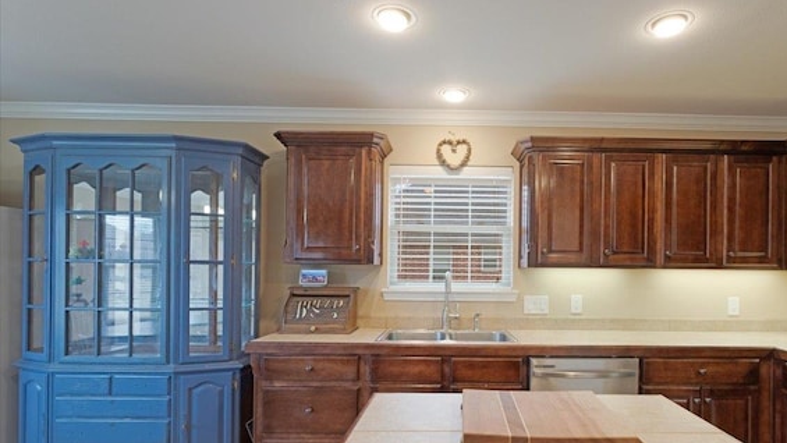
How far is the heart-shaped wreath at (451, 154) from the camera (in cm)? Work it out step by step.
Endpoints: (435, 154), (472, 154)
Real span ≈ 26.4 cm
Apparent span = 472 − 435 = 37 px
Focal length ≈ 470 px
Distance from the camera = focal length × real span ÷ apparent span = 470 × 26.4 ÷ 37 = 335.4 cm
